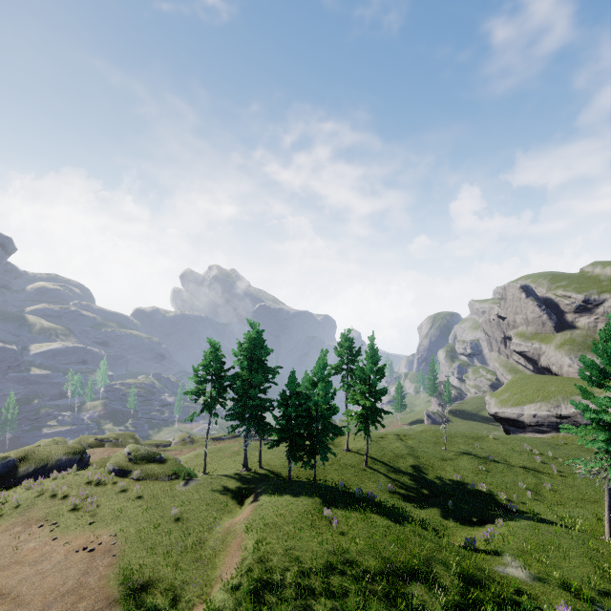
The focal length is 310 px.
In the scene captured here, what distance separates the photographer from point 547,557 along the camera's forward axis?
17.1 meters

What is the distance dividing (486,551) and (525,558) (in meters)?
1.88

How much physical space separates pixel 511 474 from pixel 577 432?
12.6 m

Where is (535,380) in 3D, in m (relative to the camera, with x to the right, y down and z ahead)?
(40.77, 13.31, 54.25)

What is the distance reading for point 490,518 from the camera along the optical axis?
75.6ft

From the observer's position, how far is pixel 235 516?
68.3 feet

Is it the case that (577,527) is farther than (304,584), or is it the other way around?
(577,527)

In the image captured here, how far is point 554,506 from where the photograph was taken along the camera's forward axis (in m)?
25.6

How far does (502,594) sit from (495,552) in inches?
122

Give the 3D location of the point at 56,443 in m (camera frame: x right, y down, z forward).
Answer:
(-41.80, 23.18, 51.34)

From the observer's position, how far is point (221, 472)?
28891 mm

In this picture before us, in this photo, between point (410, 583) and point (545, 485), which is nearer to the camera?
point (410, 583)

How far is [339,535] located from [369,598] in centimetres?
439

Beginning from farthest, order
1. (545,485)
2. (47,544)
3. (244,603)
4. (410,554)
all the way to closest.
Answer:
(545,485) → (47,544) → (410,554) → (244,603)

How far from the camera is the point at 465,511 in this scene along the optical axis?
2422 centimetres

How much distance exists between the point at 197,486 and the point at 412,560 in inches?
668

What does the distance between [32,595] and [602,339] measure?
3668cm

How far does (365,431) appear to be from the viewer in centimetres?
2902

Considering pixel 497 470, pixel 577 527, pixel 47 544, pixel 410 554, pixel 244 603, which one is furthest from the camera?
pixel 497 470

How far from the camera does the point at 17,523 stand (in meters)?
21.0

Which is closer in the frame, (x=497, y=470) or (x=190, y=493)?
(x=190, y=493)

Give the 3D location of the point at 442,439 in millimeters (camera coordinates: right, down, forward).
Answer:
(17923, 17549, 39969)

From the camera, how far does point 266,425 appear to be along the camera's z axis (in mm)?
27859
